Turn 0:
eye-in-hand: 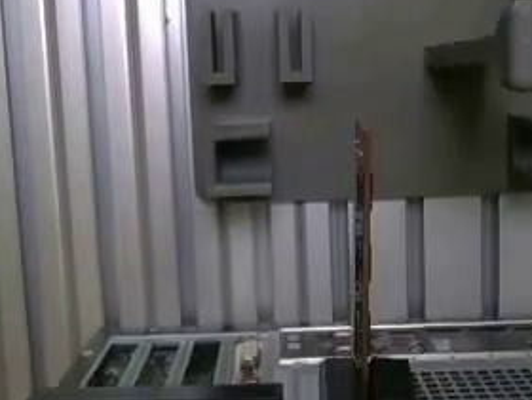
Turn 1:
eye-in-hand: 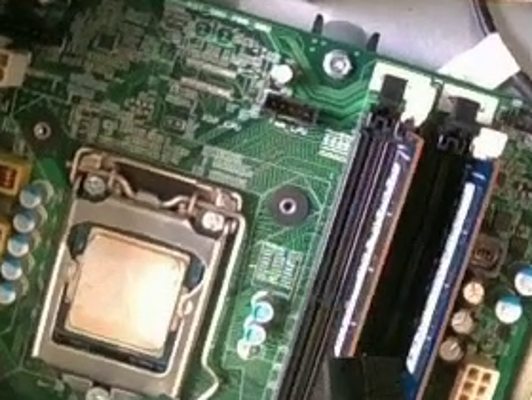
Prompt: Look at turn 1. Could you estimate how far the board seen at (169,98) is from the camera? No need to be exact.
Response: Depth: 22 cm.

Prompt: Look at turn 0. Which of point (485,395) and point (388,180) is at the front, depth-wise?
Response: Point (485,395), I think.

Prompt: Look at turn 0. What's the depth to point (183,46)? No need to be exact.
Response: About 37 cm.

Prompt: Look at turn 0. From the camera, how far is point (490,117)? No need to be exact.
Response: Maybe 37 cm.

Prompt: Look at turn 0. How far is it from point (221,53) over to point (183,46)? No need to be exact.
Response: Roughly 3 cm.

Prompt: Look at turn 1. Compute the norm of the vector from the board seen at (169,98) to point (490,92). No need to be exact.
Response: They're about 9 cm apart.

